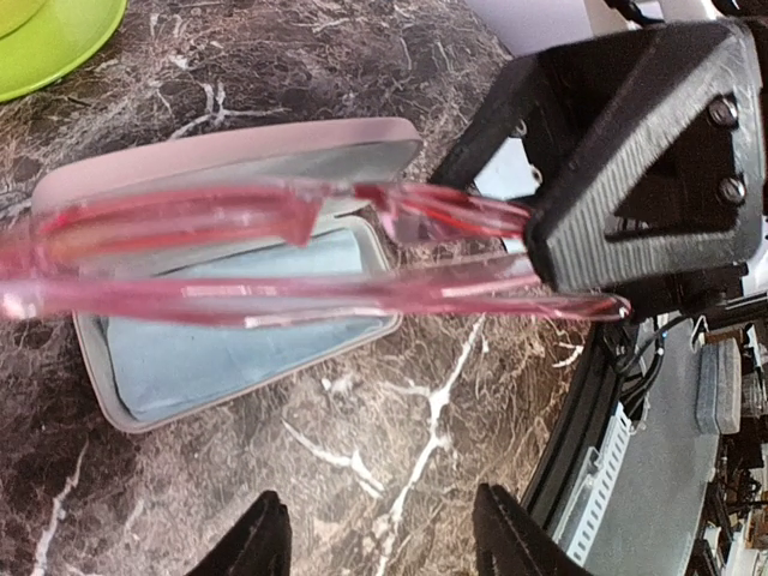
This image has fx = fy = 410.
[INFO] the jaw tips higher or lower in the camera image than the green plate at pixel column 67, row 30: Lower.
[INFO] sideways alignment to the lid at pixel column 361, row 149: 0.8 centimeters to the left.
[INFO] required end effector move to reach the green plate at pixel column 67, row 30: 18.7 centimeters to the left; 16.2 centimeters up; 15.0 centimeters forward.
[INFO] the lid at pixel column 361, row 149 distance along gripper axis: 10.5 centimeters.
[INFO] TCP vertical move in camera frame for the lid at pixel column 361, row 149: Up.
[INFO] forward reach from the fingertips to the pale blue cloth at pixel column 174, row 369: 7.5 centimeters.
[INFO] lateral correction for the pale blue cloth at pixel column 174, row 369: Left.
